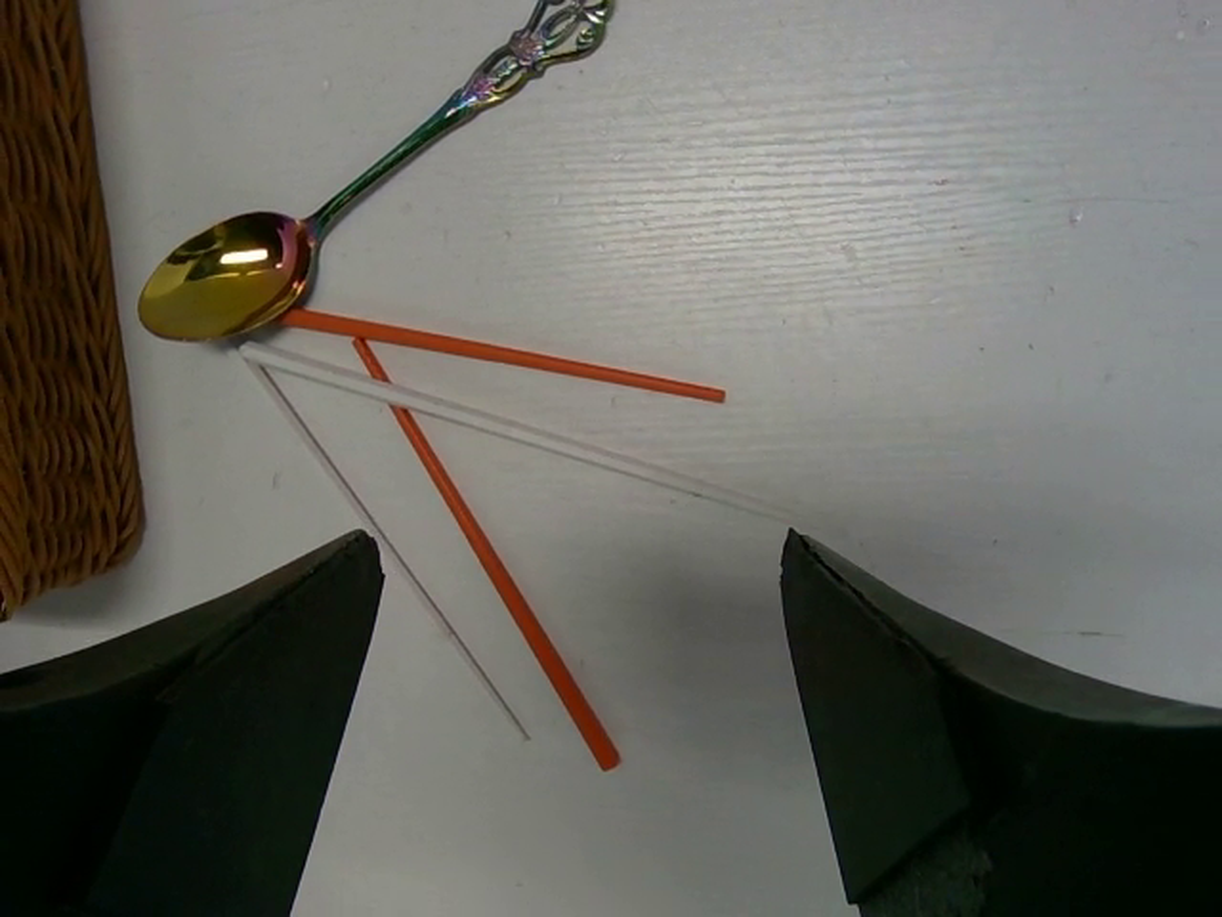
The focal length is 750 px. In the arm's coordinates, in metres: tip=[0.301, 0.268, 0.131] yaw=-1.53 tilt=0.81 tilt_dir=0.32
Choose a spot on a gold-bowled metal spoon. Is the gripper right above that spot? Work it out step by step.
Gold-bowled metal spoon: at (220, 277)
Spot straight below the gripper: (686, 480)
Offset right in the picture ≈ -0.167 m
Offset up in the picture ≈ 0.070 m
Picture right, in the arm's axes = (cos(yaw), sin(yaw)) = (cos(-1.53), sin(-1.53)) = (0.041, -0.999)
Picture up, in the arm's axes = (-sin(yaw), cos(yaw)) = (0.999, 0.041)
Move = offset right × picture right + offset up × picture up = -0.167 × (0.041, -0.999) + 0.070 × (0.999, 0.041) = (0.063, 0.170) m
Goal = tip + move = (0.301, 0.268) + (0.063, 0.170) = (0.364, 0.438) m
Distance to move = √(0.063² + 0.170²) = 0.181 m
Lined up (within 0.02 m)? 0.181 ≥ 0.02, so no
